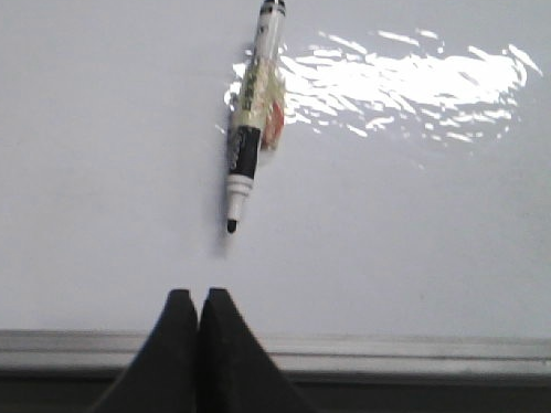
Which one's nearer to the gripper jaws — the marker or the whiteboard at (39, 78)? The marker
